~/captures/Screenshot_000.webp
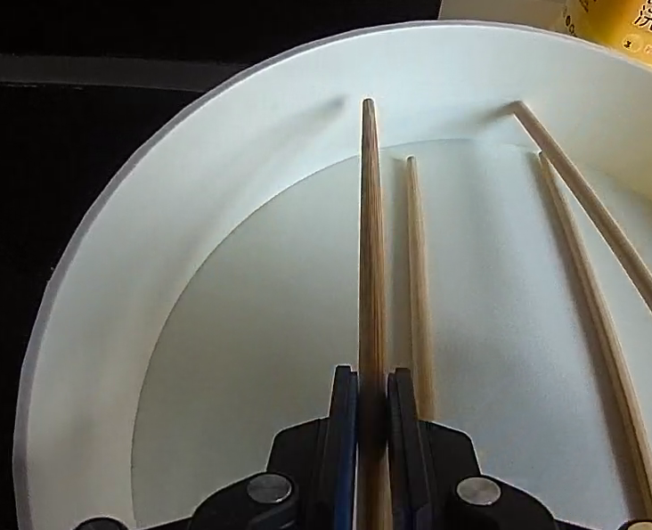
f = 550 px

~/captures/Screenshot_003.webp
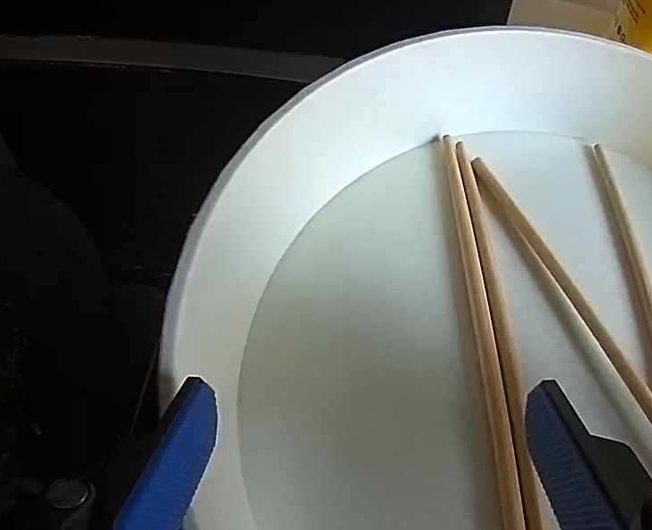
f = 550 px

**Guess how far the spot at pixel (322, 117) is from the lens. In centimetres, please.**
19.5 cm

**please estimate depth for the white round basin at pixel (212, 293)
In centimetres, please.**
16.6 cm

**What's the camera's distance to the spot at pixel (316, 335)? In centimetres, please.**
20.0 cm

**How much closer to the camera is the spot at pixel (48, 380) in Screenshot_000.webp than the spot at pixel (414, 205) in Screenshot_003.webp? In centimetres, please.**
10.9 cm

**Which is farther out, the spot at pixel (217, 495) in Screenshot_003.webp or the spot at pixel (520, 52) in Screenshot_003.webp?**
The spot at pixel (520, 52) in Screenshot_003.webp

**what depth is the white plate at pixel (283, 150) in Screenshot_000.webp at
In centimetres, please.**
19.6 cm

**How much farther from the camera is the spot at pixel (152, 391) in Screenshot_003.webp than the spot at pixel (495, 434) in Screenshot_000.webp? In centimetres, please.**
3.3 cm

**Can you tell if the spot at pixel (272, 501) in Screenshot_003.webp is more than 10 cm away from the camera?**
Yes

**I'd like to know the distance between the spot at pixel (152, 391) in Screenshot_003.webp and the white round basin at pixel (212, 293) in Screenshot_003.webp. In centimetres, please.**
6.1 cm

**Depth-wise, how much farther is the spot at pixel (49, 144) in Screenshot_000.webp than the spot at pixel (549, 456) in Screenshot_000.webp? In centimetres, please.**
9.1 cm

